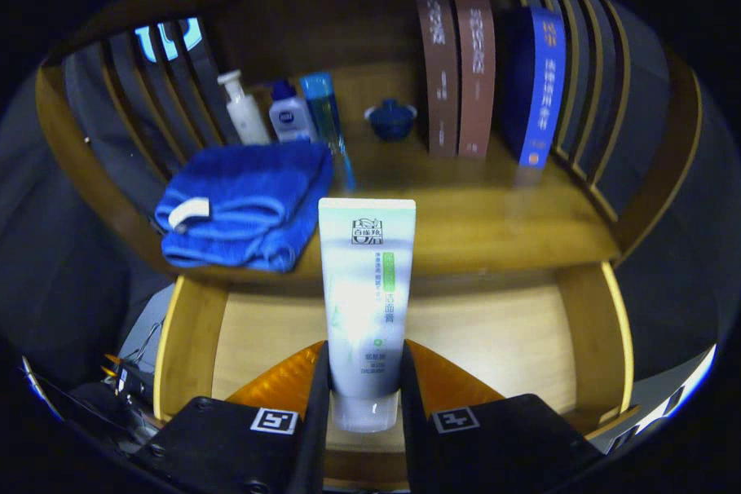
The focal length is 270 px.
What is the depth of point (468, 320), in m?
0.298
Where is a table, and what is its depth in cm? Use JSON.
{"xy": [491, 220], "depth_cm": 24.5}
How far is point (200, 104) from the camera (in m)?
0.309
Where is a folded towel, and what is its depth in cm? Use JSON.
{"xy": [243, 204], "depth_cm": 22.6}
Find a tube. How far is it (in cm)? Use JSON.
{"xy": [366, 293], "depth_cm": 11.2}
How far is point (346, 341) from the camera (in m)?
0.116
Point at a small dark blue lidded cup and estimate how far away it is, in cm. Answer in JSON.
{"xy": [391, 119], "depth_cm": 32.5}
